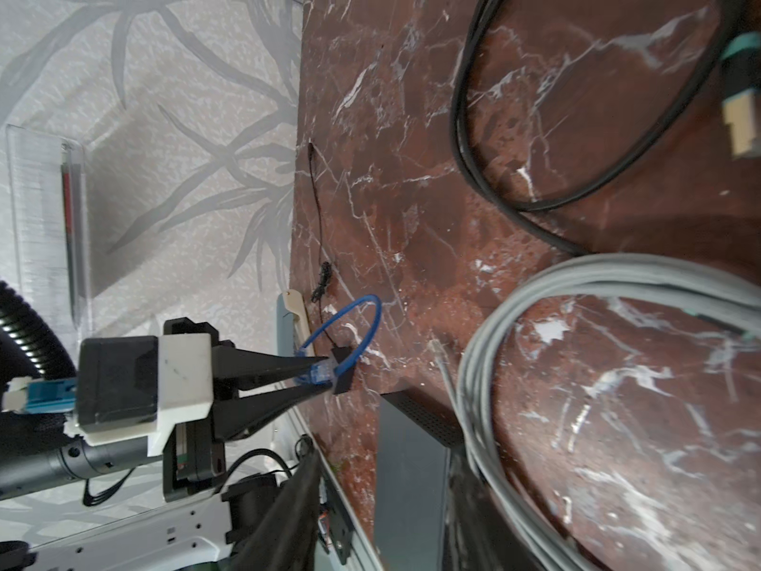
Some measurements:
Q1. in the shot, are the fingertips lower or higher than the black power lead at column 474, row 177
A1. The fingertips are lower in the shot.

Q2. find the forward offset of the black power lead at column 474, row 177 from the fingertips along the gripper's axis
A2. 18.7 centimetres more.

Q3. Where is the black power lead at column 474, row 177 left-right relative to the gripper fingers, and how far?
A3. Approximately 7.4 centimetres right.

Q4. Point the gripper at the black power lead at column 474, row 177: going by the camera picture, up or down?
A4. It's up.

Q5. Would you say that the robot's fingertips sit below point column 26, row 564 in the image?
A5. No.

